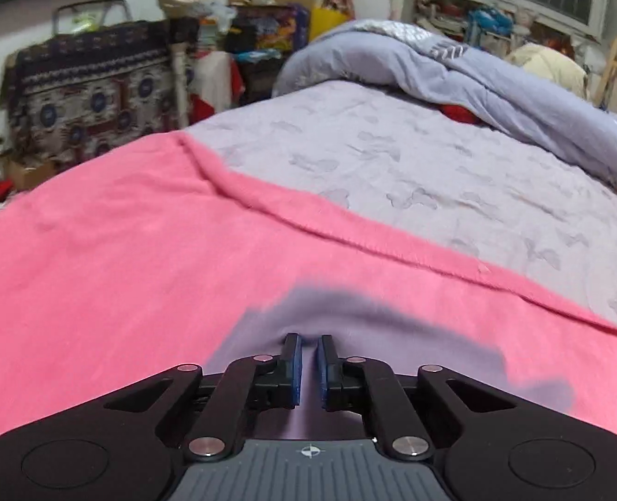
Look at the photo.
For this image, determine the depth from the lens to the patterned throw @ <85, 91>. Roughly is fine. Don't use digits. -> eight hundred ninety-eight millimetres
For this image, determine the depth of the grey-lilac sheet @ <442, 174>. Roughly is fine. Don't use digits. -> four hundred five millimetres
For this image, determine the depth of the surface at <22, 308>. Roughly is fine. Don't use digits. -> one hundred sixty-six millimetres
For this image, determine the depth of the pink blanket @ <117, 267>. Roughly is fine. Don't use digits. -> two hundred twelve millimetres
